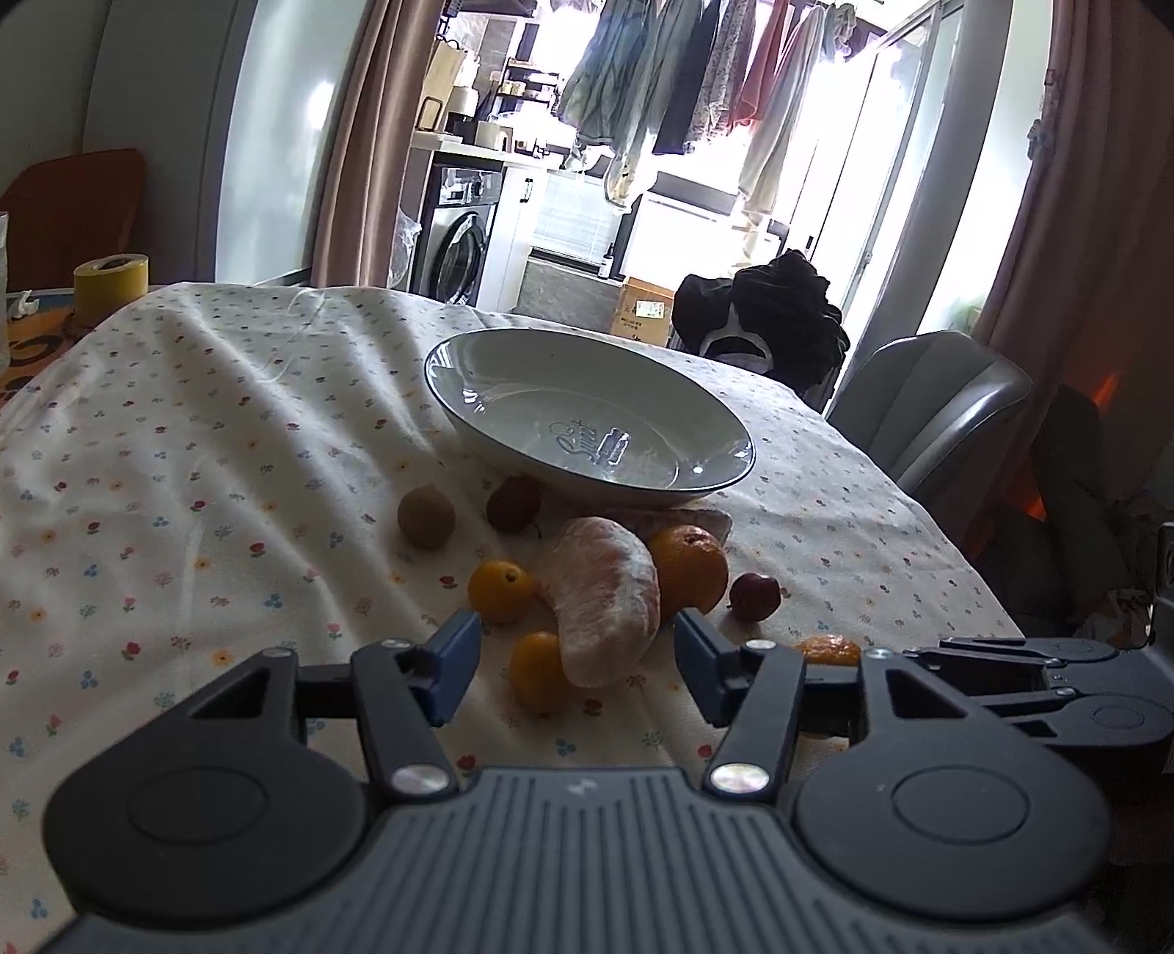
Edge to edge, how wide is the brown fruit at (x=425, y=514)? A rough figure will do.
27 millimeters
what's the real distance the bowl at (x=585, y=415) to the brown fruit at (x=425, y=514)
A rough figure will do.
170 millimeters
